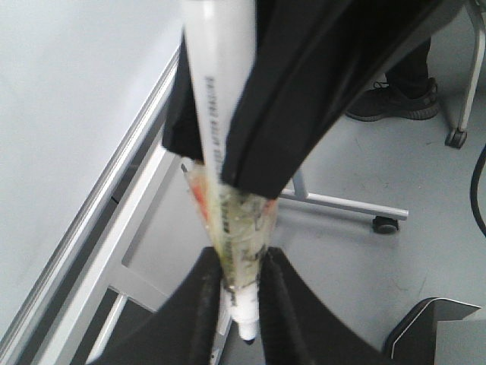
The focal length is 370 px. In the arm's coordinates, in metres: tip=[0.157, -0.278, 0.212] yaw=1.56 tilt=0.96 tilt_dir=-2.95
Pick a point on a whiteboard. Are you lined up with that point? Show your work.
Whiteboard: at (83, 62)
Spot straight below the gripper: (242, 273)
Gap right in the image ~ -0.131 m
Gap up in the image ~ 0.174 m
Image right, in the arm's axes = (cos(yaw), sin(yaw)) = (cos(1.56), sin(1.56)) = (0.011, 1.000)
Image up, in the arm's axes = (-sin(yaw), cos(yaw)) = (-1.000, 0.011)
Move = gap right * image right + gap up * image up = -0.131 * (0.011, 1.000) + 0.174 * (-1.000, 0.011) = (-0.175, -0.129) m
Target = tip + move = (0.157, -0.278) + (-0.175, -0.129) = (-0.018, -0.407) m
Length of the move = sqrt((-0.175)**2 + (-0.129)**2) = 0.217 m
Lined up (within 0.02 m)? 0.217 >= 0.02, so no
